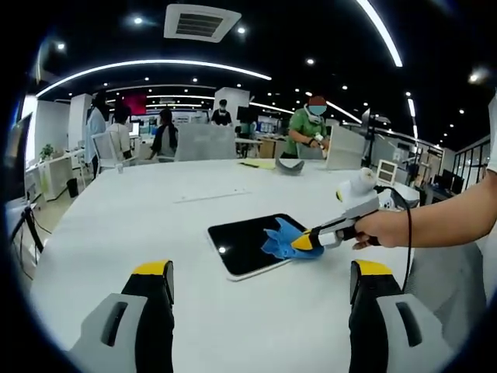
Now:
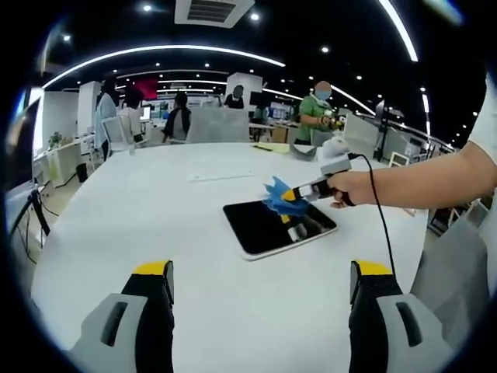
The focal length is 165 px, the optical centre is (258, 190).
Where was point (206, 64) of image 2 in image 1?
[194, 79]
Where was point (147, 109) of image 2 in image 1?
[136, 124]
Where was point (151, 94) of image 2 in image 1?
[139, 109]
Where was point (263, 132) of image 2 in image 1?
[251, 147]
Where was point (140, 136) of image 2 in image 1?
[130, 152]
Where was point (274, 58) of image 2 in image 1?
[261, 72]
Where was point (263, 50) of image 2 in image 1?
[250, 64]
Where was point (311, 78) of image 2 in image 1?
[297, 90]
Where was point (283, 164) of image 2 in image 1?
[270, 180]
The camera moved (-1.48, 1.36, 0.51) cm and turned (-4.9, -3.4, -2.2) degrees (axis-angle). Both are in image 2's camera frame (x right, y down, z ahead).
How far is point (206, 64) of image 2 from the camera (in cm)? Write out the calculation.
In image 1: (194, 79)
Lens distortion: too large to triangulate
Depth by eye ≈ 427.3 cm
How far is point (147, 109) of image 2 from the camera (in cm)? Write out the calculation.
In image 1: (136, 124)
Lens distortion: too large to triangulate
Depth by eye ≈ 214.5 cm
